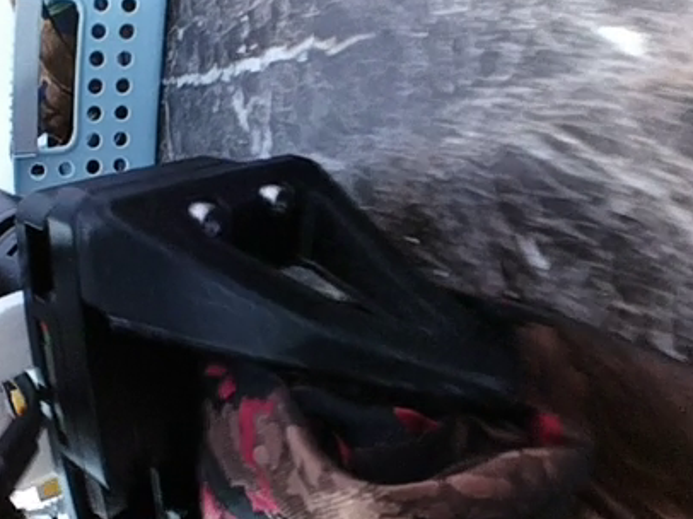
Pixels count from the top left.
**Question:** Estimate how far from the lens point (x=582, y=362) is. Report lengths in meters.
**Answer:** 0.093 m

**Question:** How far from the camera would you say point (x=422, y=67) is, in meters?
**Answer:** 0.123 m

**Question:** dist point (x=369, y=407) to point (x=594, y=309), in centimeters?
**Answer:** 4.1 cm

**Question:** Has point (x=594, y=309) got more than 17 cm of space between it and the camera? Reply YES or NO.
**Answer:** NO

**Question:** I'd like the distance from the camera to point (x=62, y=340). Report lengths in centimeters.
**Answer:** 10.9 cm

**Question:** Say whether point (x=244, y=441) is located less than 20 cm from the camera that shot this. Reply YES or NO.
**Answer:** YES

